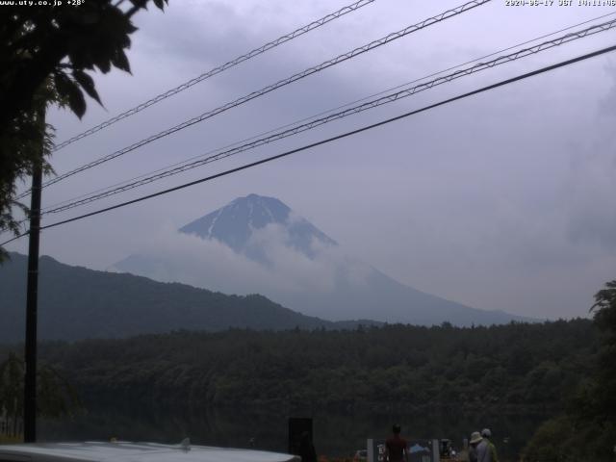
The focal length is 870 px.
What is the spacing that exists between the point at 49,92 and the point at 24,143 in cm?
191

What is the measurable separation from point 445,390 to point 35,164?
6306cm

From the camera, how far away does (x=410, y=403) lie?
7162cm

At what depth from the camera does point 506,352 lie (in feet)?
243

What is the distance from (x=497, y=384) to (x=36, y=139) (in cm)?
6644

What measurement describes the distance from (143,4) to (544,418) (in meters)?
58.3

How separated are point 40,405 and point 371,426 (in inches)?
1623

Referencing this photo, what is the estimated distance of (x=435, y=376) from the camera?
77.4 m

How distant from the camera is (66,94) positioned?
529cm

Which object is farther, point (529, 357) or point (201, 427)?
point (529, 357)

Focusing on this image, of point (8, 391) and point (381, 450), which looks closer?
point (381, 450)

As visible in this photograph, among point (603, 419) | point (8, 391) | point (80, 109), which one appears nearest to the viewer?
point (80, 109)

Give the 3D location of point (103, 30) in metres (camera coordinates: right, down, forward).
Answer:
(-1.13, -1.11, 4.82)

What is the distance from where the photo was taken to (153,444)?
21.6ft

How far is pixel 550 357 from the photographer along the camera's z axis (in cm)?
6950

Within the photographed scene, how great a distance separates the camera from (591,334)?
73.2m

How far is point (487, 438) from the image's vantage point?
49.2ft

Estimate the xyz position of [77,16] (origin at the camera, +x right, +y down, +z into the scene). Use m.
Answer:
(-1.28, -1.19, 4.82)

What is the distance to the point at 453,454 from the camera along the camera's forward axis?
90.0 feet

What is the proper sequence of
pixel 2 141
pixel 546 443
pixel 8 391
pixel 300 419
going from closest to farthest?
pixel 2 141
pixel 300 419
pixel 8 391
pixel 546 443

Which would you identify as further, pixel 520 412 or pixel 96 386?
pixel 96 386

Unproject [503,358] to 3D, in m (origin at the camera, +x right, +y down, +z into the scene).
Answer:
(16.41, 10.69, 73.00)

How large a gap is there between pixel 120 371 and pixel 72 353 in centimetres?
472
